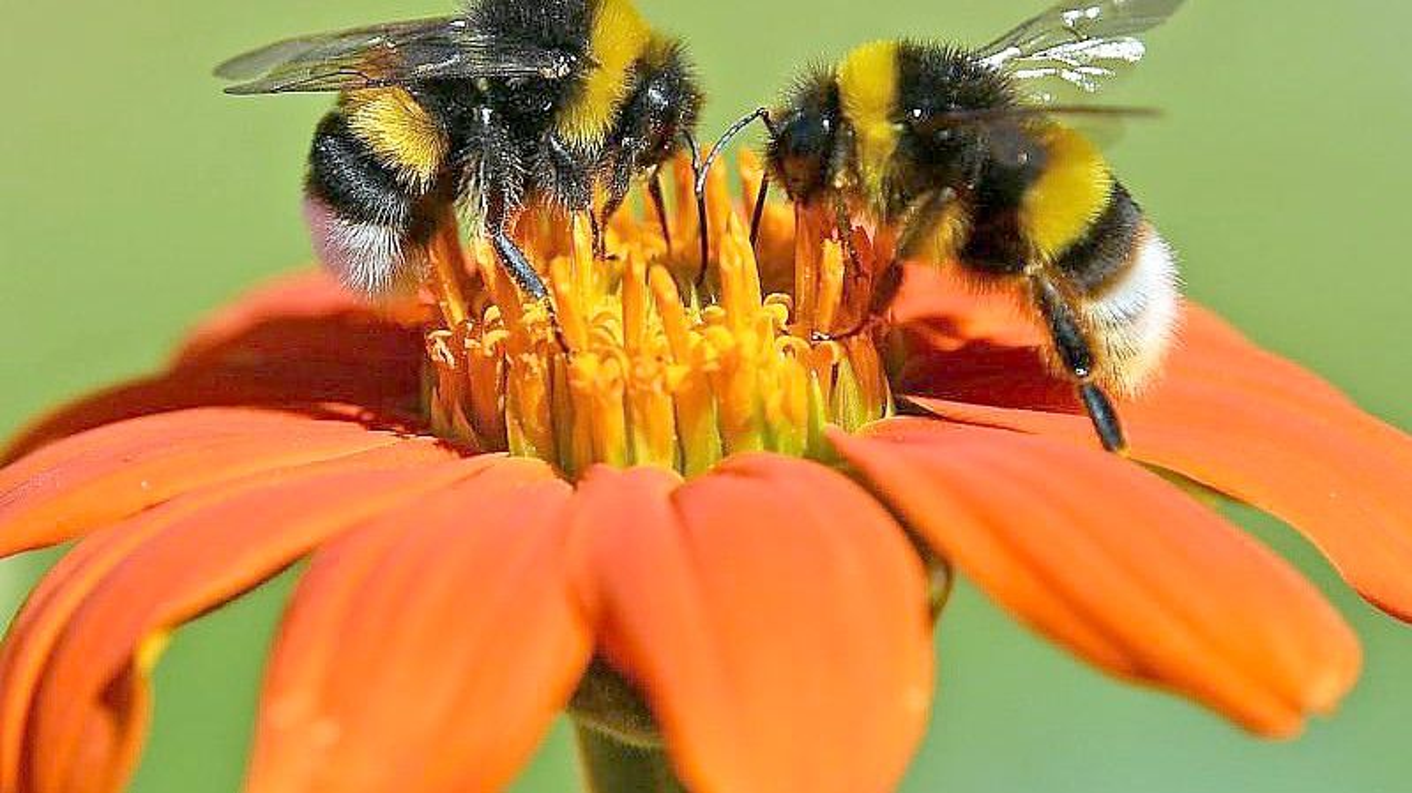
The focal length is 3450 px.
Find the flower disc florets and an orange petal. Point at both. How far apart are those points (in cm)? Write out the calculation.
Flower disc florets: at (658, 343), depth ≈ 13.2 cm
Orange petal: at (1117, 567), depth ≈ 11.4 cm
Offset across the image ≈ 1.7 cm
Depth offset = 13.2 - 11.4 = 1.8 cm
Straight-line distance = √(offset across the image² + depth offset²) = √(1.7² + 1.8²) = 2.5 cm
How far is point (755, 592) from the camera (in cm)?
11.2
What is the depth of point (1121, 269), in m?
0.135
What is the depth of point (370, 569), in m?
0.116
